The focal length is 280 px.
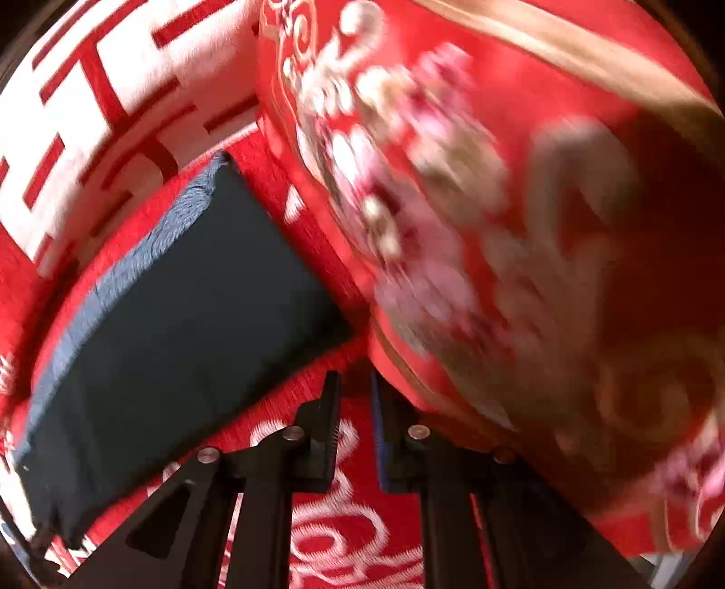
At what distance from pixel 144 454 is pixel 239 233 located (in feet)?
0.614

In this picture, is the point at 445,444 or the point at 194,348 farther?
the point at 194,348

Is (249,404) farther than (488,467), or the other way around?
(249,404)

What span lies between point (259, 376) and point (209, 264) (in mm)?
84

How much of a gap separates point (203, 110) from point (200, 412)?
25.3 centimetres

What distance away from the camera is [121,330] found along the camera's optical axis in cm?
16.7

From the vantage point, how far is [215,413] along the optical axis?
152mm

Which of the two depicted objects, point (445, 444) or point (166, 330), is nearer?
point (445, 444)

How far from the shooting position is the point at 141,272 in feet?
0.567

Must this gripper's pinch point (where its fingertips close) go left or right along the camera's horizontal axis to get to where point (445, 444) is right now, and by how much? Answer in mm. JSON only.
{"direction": "right", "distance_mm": 24}

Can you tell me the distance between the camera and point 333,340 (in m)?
0.158

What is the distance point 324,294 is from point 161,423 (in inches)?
5.96

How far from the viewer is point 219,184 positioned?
0.602ft

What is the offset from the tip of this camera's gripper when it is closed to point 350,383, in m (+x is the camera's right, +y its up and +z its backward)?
(-0.004, -0.005, -0.022)

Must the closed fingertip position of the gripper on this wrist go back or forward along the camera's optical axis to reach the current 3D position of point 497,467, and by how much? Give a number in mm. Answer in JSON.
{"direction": "back", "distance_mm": 70}

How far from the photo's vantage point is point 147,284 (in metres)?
0.171

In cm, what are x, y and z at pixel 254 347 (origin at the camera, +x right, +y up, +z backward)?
(-6.1, -2.3, -15.9)

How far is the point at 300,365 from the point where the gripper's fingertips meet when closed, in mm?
44

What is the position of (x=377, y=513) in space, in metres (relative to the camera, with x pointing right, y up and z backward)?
(0.012, -0.120, -0.131)

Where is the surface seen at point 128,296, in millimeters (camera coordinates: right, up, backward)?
(-185, 10, -171)

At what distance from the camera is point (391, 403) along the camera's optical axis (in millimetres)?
91

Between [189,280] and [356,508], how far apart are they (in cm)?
18.4

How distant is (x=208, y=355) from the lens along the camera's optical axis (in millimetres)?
159

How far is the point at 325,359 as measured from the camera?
0.157 m
